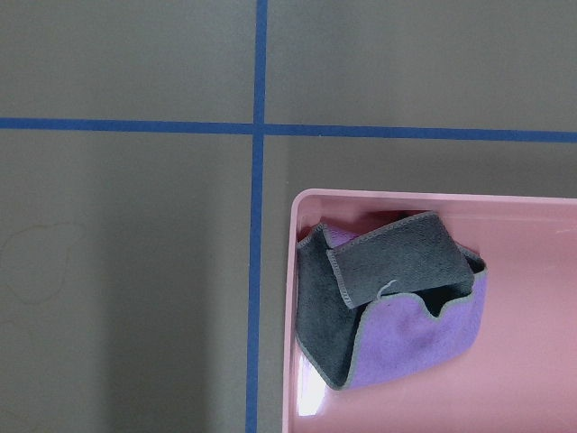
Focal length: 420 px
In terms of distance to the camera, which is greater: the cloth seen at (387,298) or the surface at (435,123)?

The surface at (435,123).

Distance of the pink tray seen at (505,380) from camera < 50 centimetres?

Yes.

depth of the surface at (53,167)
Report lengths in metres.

Approx. 0.379 metres.

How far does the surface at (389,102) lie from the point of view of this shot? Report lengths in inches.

Approx. 15.4 inches.

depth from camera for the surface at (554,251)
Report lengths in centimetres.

Approx. 38.8 centimetres.

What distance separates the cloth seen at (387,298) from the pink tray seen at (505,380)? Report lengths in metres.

Approx. 0.152 metres.

